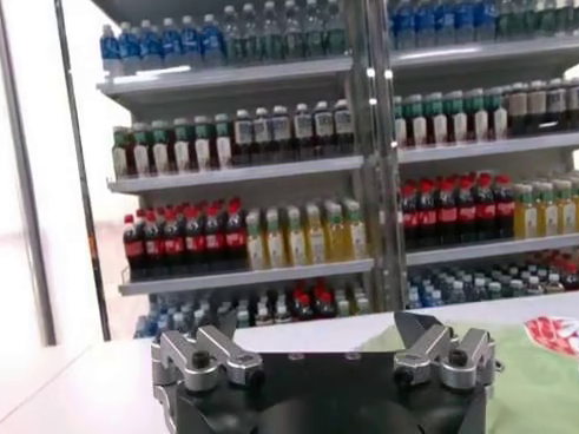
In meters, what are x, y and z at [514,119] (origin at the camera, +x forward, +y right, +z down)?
(1.374, 0.802, -0.345)

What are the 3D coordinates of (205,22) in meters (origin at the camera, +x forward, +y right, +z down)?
(1.352, -0.289, -0.669)

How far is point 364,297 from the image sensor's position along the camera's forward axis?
140.6 cm

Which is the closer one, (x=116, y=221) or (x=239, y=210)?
(x=239, y=210)

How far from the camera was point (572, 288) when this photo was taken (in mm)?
1361

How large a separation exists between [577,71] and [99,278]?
216.2cm

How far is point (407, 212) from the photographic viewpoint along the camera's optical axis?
4.448 feet

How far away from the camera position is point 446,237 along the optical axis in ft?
4.509

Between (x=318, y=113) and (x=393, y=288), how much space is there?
2.102ft

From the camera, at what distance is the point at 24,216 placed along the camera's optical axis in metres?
1.900

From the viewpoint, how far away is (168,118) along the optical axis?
5.435 ft

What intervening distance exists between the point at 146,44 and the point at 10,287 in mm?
1450

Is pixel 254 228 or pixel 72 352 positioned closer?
pixel 72 352

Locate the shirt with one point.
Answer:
(530, 379)

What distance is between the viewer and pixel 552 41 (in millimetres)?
1354

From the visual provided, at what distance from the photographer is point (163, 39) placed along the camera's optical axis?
4.416 feet

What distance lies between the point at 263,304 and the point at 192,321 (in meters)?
0.257

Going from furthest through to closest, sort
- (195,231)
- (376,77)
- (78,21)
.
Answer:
(78,21) > (195,231) > (376,77)
